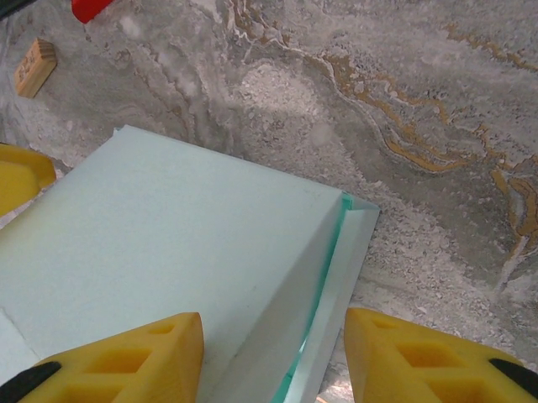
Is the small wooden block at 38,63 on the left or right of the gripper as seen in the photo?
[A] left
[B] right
[A]
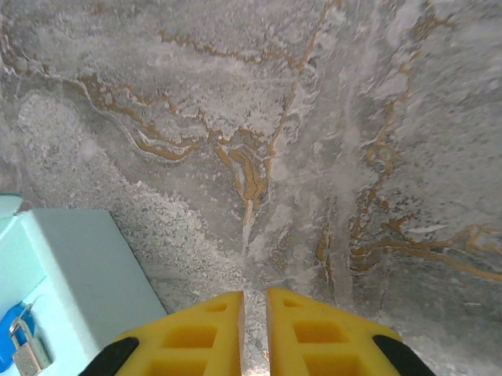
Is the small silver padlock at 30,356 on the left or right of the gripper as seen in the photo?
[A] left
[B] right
[A]
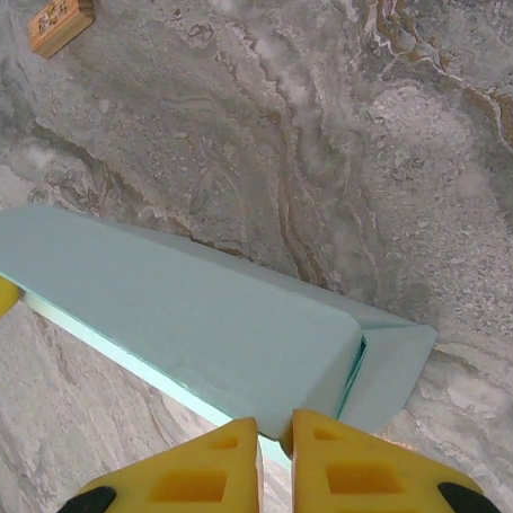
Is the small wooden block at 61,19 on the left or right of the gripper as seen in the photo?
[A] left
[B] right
[A]
